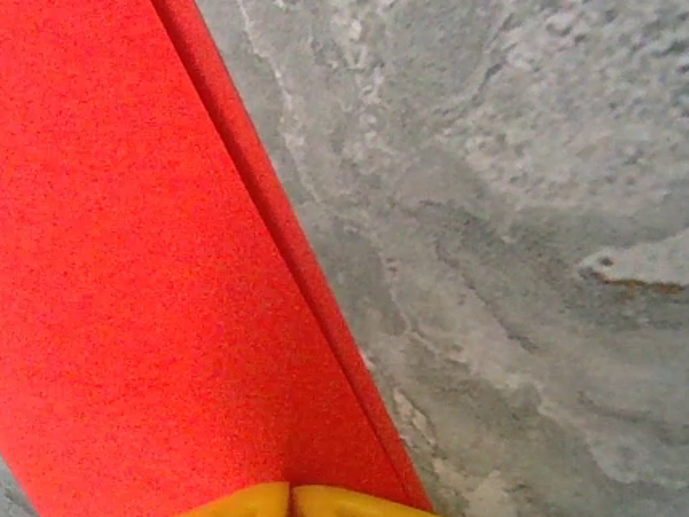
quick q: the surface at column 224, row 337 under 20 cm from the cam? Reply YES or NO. YES
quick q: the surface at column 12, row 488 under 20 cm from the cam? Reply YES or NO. YES
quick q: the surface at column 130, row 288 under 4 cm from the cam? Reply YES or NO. NO
